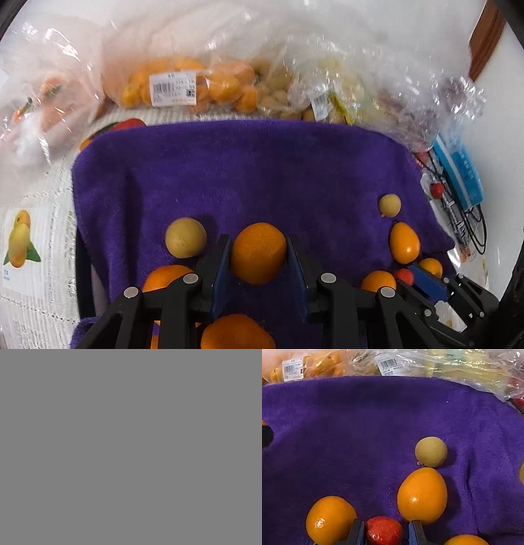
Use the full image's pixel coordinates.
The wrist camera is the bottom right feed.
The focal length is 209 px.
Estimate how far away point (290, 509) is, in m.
0.151
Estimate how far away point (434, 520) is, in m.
0.121
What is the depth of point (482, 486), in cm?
13.5
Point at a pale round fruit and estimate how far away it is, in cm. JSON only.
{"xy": [431, 452], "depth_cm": 15.6}
